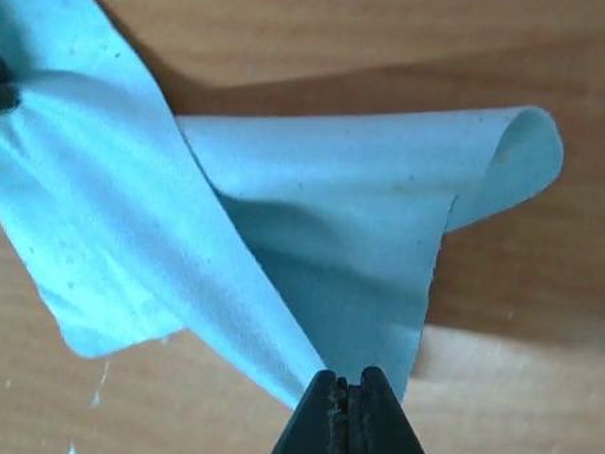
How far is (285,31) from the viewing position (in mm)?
99

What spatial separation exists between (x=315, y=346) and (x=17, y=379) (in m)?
0.116

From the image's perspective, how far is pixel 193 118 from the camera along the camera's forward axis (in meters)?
0.111

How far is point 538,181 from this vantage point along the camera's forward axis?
0.088m

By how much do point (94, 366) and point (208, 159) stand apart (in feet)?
0.279

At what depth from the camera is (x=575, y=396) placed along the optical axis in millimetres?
100

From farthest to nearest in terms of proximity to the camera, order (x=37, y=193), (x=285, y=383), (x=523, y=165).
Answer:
(x=37, y=193)
(x=285, y=383)
(x=523, y=165)

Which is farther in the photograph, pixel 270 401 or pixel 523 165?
pixel 270 401

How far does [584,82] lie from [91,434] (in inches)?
6.63

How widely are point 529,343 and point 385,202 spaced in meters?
0.041

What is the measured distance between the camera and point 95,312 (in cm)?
14.1

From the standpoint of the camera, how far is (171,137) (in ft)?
0.361

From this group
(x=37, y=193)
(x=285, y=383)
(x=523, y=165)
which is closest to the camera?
(x=523, y=165)

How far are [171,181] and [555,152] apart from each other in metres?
0.076

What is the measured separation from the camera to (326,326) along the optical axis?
0.365 feet

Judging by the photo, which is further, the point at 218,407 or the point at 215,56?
the point at 218,407

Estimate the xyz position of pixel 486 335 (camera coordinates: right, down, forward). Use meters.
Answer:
(0.037, 0.022, 0.103)

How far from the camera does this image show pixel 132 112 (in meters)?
0.113

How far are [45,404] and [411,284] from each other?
0.440 ft

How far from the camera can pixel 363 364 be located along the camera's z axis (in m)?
0.110

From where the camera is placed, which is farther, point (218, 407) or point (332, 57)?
point (218, 407)

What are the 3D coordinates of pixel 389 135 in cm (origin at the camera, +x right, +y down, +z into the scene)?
(1.5, -1.6, 9.0)

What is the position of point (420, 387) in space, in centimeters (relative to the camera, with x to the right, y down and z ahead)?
(2.6, 3.5, 11.4)
